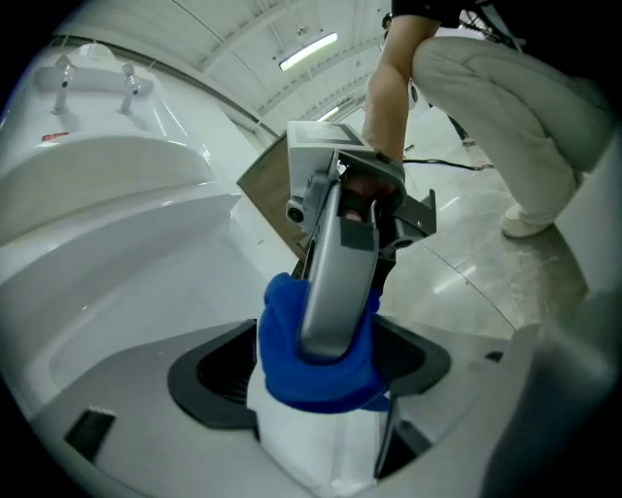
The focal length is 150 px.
Prompt: Depth estimate for the spot at (204, 172), please.
Response: Around 13.8 cm.

Prompt: Which is nearer to us in this shot, the spot at (275, 146) or the spot at (422, 263)?
Response: The spot at (422, 263).

Prompt: What's the depth to the spot at (432, 356)?
Response: Around 3.0 cm.

Prompt: Say the depth of the spot at (419, 264).
Response: Around 39.0 cm.

Prompt: What's the range from the camera to the spot at (187, 299)?
Response: Around 20.0 cm.

Prompt: Is the separation between the spot at (250, 259) and the camera under 9.2 cm?
Response: No.

